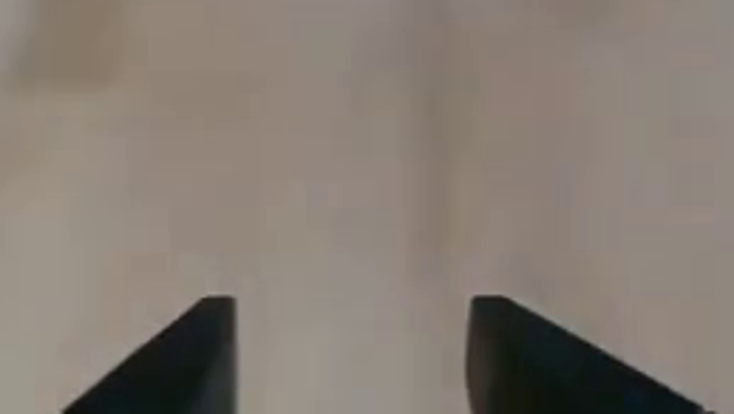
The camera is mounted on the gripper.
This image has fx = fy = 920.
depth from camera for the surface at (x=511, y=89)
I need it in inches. 9.7 in from the camera.
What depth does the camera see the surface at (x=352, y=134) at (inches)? 9.5 in from the camera.
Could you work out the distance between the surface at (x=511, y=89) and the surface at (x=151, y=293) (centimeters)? Approximately 10.7 cm.
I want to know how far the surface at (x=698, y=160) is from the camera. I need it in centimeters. It's 23.6 cm away.
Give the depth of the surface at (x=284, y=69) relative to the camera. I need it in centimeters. Roughly 25.0 cm from the viewpoint.
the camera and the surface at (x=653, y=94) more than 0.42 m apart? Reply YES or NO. NO.
